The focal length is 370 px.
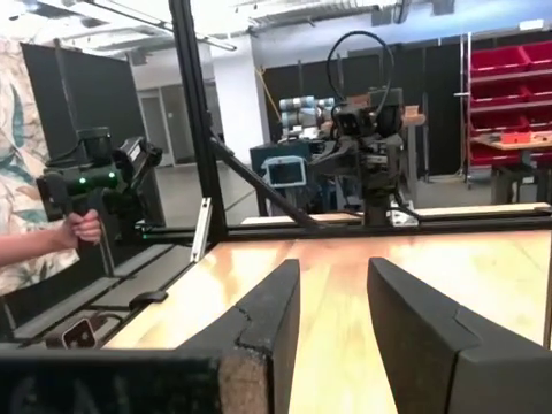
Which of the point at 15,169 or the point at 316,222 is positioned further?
the point at 15,169

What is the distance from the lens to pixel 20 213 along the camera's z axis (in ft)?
7.842

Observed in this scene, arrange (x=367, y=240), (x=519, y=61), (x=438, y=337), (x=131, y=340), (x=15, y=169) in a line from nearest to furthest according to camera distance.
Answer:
(x=438, y=337) → (x=131, y=340) → (x=367, y=240) → (x=15, y=169) → (x=519, y=61)

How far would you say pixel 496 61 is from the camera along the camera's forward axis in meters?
3.998

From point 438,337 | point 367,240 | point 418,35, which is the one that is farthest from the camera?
point 418,35

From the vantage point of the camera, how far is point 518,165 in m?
2.844

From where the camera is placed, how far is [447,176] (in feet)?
14.871

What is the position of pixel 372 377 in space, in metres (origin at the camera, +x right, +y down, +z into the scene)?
(0.100, 0.177, 0.378)

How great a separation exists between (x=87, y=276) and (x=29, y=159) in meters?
0.926

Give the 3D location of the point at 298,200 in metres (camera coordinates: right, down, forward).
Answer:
(0.189, -0.050, 3.049)

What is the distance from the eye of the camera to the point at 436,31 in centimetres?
442.3

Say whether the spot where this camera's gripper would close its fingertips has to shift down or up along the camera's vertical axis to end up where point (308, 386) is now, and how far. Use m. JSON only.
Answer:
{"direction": "down", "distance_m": 0.166}

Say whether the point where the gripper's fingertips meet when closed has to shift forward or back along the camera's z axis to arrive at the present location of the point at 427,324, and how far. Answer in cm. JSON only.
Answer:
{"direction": "back", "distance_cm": 4.3}

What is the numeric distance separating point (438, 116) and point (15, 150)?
4196 millimetres

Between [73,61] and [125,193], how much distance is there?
2496 mm

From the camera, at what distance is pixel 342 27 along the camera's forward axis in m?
4.833

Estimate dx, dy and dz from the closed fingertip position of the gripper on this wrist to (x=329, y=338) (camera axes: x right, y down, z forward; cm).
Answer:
(5.0, 14.3, 34.5)

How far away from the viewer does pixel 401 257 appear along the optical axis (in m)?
0.654

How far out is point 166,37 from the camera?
185.42 inches

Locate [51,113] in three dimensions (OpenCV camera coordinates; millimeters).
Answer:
(-1537, -642, 2622)

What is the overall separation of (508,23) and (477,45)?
406 mm

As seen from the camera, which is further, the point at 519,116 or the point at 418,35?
the point at 418,35

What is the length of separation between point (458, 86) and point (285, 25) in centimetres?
238.7

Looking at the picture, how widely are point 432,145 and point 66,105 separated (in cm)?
387.9

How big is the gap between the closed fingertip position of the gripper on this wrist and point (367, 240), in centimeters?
67.0

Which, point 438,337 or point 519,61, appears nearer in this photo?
point 438,337

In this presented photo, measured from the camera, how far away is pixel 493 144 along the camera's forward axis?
109.39 inches
